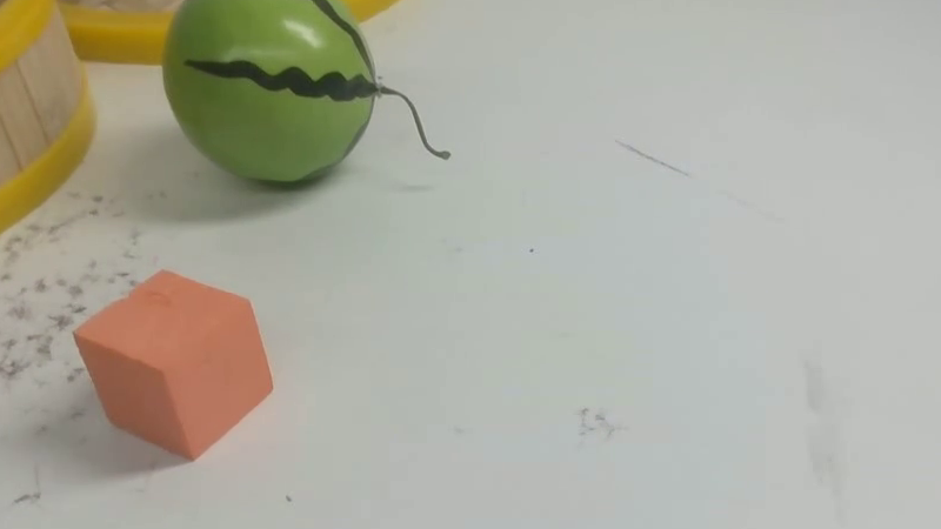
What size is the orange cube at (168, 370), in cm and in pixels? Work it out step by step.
Physical span ≈ 5.4 cm
Edges: (106, 413), (253, 314)
Apparent span = √((253 - 106)² + (413 - 314)²) = 177 px
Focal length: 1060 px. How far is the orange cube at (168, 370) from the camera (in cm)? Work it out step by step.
Depth = focal length × physical span / apparent span = 1060 × 5.4 / 177 = 32.3 cm
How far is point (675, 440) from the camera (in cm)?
30.7
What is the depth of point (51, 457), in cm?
31.6
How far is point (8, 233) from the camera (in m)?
0.405
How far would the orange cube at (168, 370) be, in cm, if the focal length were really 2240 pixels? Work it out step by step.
Depth = focal length × physical span / apparent span = 2240 × 5.4 / 177 = 68.3 cm
